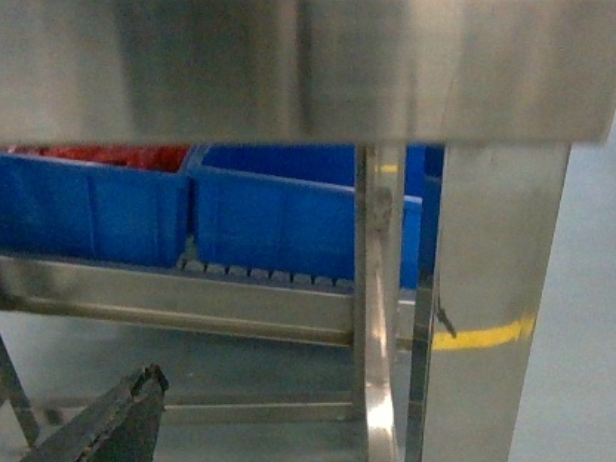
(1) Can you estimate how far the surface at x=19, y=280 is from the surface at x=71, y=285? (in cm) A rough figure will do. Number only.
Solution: 8
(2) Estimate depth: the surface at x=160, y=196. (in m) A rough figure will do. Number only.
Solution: 0.92
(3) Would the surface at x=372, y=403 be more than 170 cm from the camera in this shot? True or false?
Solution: false
